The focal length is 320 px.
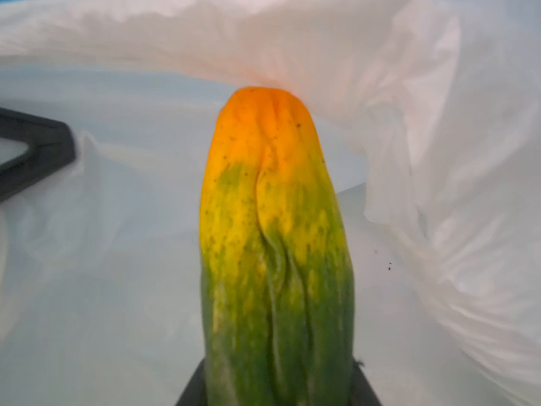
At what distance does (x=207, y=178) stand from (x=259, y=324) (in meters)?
0.034

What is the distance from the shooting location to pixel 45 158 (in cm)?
12.8

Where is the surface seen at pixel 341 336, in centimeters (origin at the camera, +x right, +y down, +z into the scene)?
(1.7, 2.9, 7.4)

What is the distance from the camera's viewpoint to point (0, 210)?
4.97 inches

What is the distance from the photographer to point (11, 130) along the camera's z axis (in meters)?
0.119

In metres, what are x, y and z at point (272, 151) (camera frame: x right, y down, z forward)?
(0.001, -0.012, 0.079)

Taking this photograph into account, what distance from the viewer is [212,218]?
77 millimetres

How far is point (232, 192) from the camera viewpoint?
78mm

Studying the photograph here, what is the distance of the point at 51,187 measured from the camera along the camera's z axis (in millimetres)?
142

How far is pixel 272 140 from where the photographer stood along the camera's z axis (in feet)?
0.258

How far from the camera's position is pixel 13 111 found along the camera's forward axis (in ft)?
0.391

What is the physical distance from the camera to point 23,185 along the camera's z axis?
121 mm

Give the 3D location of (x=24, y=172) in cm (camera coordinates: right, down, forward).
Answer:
(-9.5, -1.1, 12.2)
